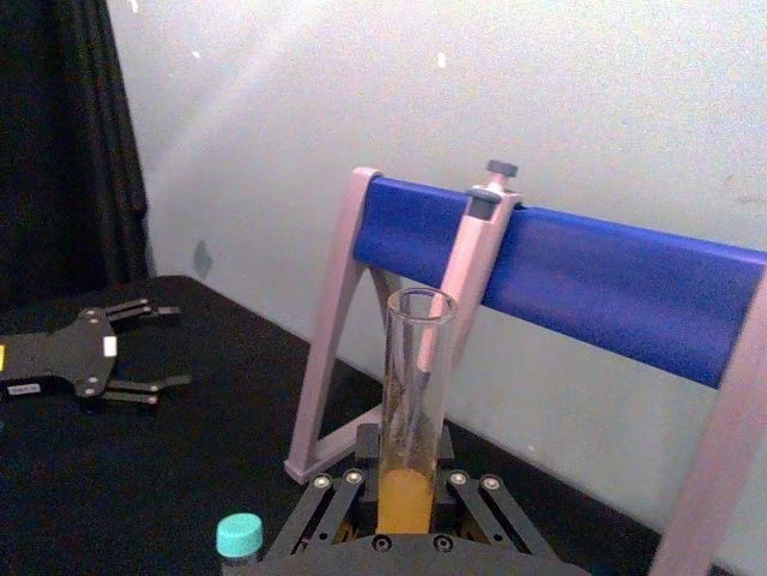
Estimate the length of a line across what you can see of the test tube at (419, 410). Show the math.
Real size ≈ 1.6 cm
Opposite edges: (384, 409), (444, 412)
Size in pixels = √((444 - 384)² + (412 - 409)²) = 60 px
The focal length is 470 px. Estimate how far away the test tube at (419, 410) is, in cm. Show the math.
Depth = focal length × real size / size in pixels = 470 × 1.6 / 60 = 12.5 cm
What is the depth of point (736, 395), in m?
0.215
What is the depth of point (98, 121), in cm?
85.0
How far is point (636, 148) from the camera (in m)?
0.343
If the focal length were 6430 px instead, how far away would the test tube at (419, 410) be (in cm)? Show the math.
Depth = focal length × real size / size in pixels = 6430 × 1.6 / 60 = 171.5 cm
